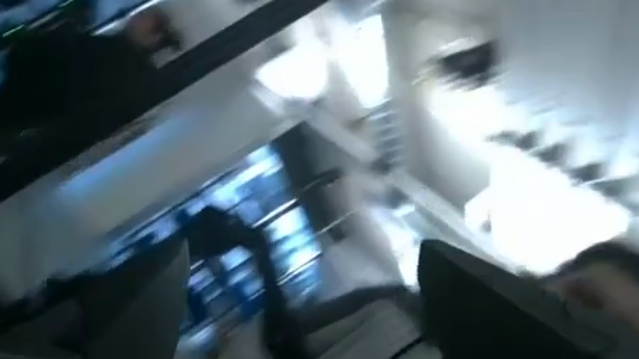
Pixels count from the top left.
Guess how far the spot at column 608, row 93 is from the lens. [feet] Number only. 7.1
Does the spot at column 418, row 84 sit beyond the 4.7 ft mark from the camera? Yes
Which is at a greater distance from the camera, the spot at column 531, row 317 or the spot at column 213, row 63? spot at column 213, row 63
